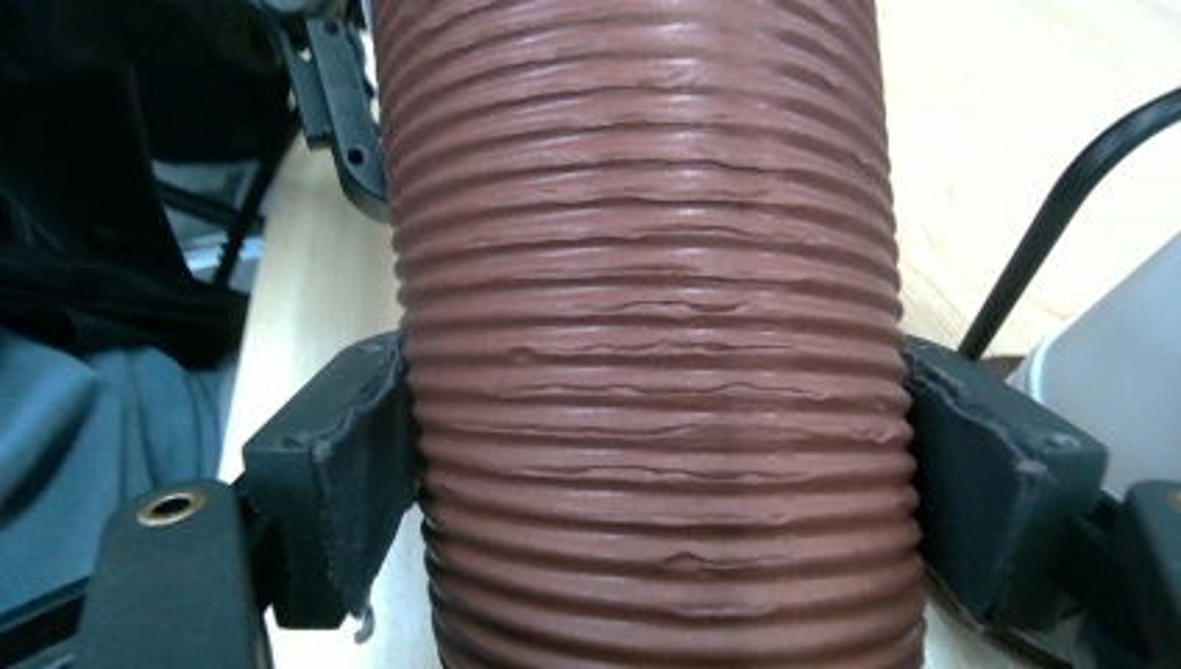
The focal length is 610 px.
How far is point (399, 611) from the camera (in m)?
0.200
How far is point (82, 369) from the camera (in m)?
0.252
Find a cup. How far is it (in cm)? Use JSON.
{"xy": [655, 347], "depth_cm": 6.3}
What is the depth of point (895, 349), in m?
0.076
